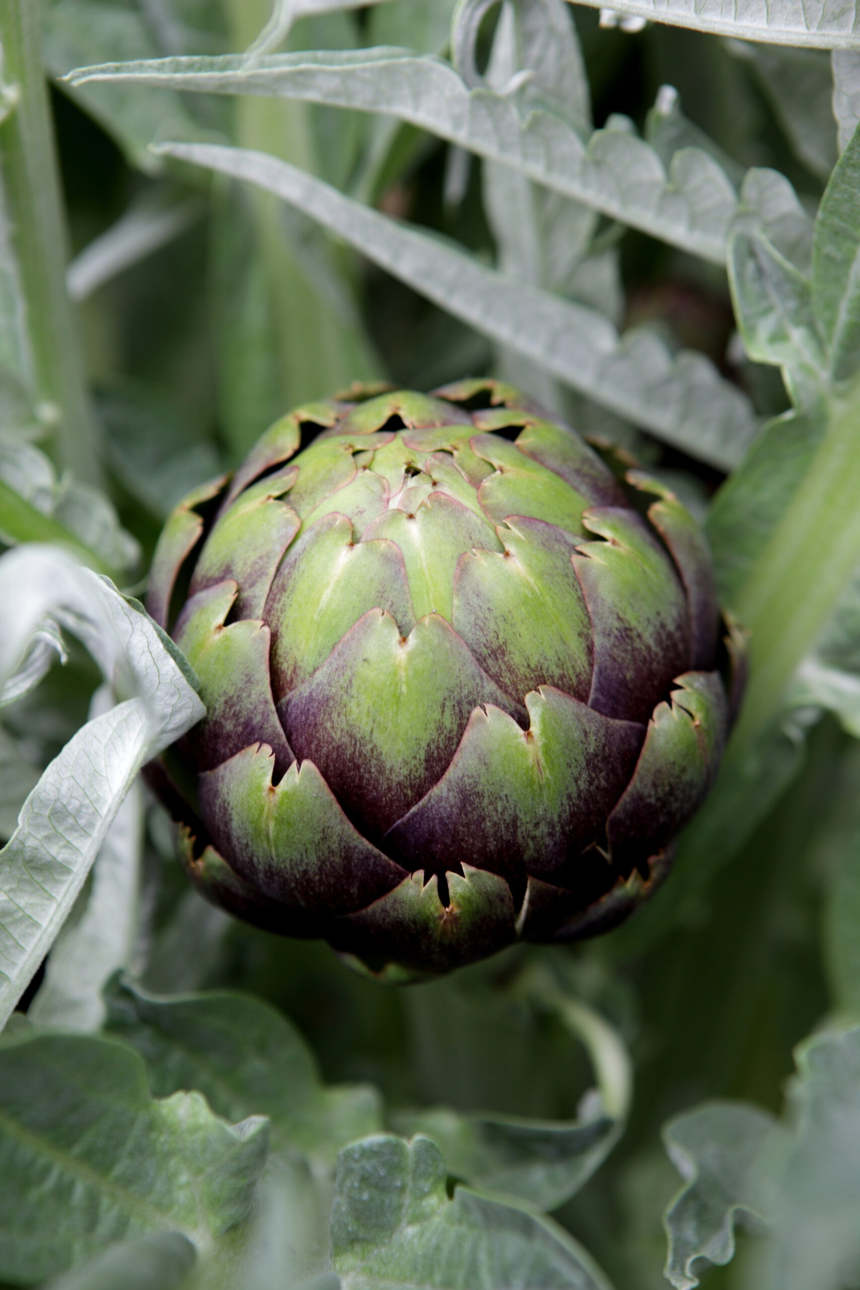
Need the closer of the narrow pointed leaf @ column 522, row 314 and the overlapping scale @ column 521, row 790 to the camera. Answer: the overlapping scale
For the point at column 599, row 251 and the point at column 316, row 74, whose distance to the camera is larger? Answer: the point at column 599, row 251
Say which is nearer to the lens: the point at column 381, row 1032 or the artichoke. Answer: the artichoke
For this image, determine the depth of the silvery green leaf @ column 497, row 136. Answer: ~11.7 inches
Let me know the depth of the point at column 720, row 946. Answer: ~16.1 inches
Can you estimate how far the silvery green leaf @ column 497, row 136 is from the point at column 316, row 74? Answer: ~1.3 inches
